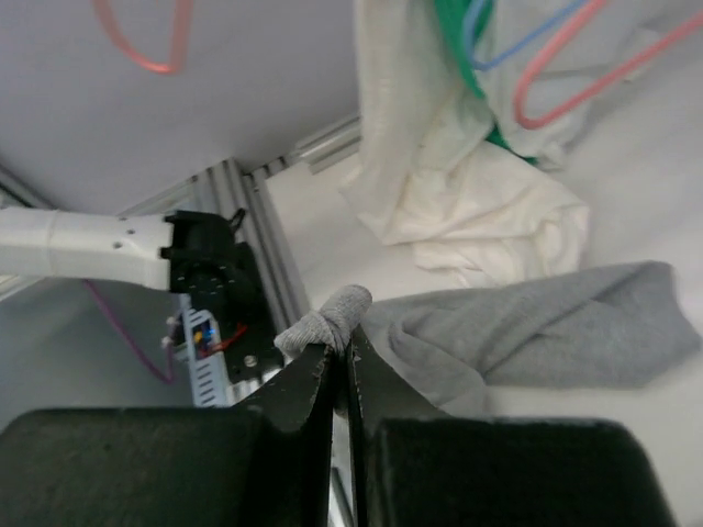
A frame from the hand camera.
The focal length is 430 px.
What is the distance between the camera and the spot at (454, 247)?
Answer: Its depth is about 484 millimetres.
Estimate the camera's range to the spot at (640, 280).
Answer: Roughly 404 millimetres.
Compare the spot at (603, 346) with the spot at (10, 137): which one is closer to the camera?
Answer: Looks like the spot at (603, 346).
